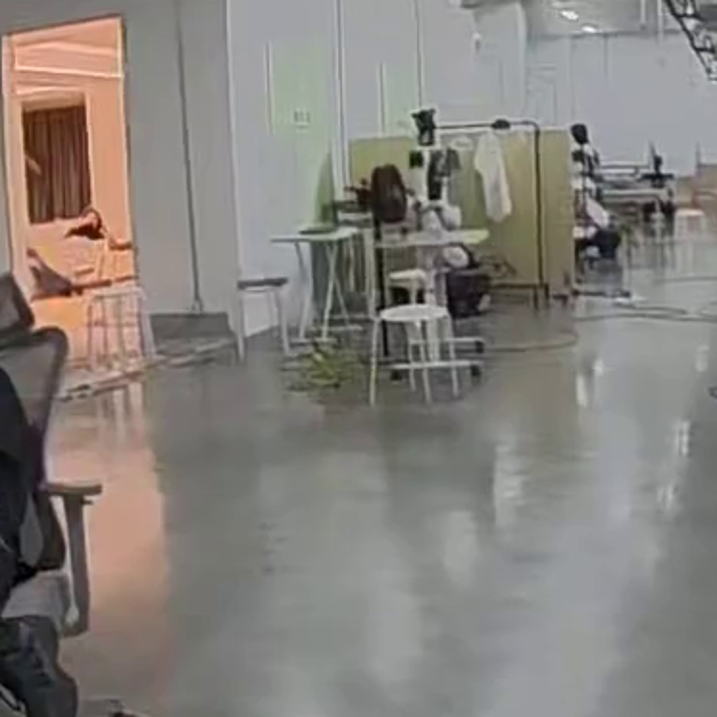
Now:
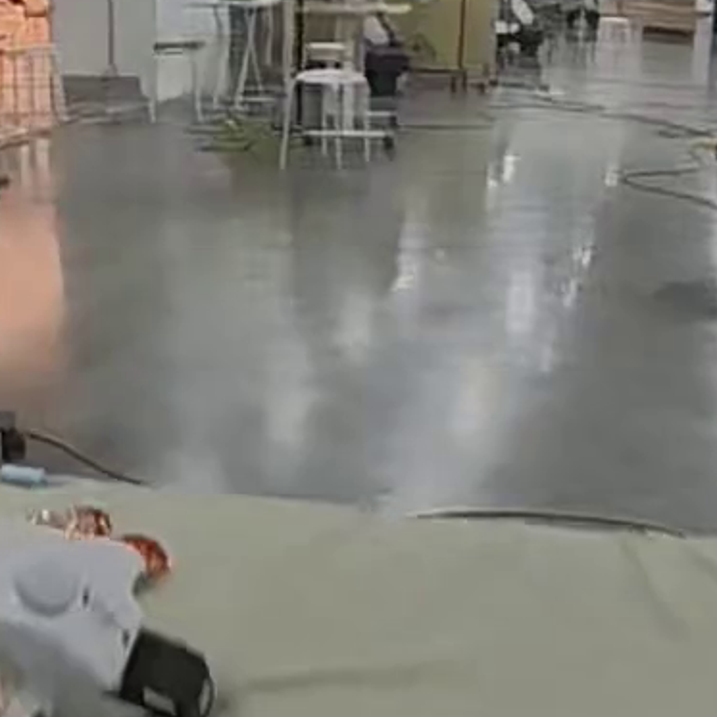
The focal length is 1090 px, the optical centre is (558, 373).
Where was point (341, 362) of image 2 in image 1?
[444, 619]
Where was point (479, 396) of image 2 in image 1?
[581, 648]
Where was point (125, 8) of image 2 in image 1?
[208, 244]
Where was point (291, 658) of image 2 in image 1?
out of view
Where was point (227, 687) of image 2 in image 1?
out of view
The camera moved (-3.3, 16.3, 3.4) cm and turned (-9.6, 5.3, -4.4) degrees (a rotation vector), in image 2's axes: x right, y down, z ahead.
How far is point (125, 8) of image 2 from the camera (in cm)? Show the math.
Same point in image 1: (208, 244)
Lens distortion: too large to triangulate
Depth by eye ≈ 609.0 cm
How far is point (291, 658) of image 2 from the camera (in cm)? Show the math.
Same point in image 1: out of view, so can't triangulate
Depth by eye ≈ 75.4 cm
